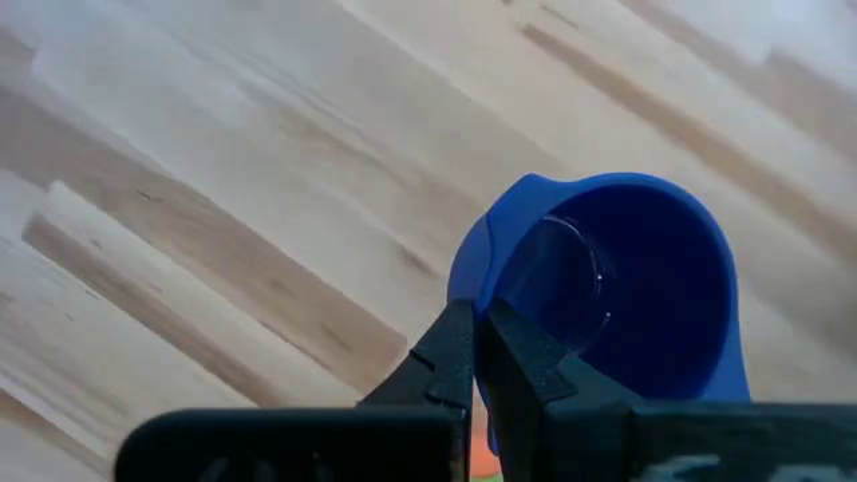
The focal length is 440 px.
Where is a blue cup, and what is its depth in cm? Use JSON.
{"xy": [596, 249], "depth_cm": 14.8}
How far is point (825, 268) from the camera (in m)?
0.241
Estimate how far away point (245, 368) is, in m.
0.262
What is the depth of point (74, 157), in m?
0.257
